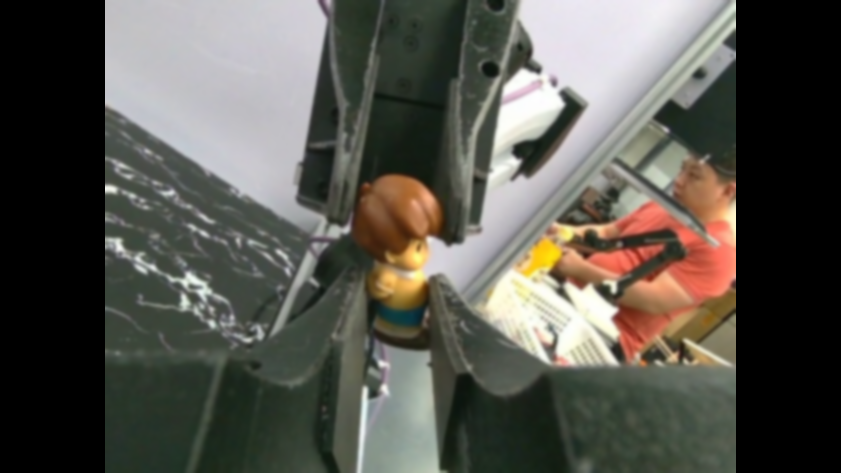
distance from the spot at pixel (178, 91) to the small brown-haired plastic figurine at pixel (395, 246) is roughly 28 in
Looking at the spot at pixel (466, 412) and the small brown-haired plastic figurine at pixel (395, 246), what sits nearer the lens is the spot at pixel (466, 412).
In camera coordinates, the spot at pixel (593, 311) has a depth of 52 in.
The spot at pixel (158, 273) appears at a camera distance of 19 in.
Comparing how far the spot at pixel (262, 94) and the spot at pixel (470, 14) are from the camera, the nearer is the spot at pixel (470, 14).
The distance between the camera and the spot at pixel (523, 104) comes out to 18 in.
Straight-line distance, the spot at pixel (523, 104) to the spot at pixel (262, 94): 17 in.
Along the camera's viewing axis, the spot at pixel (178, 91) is 28 in out.
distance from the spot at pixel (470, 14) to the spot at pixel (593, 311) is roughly 50 in
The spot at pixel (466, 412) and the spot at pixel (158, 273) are 19 in apart.
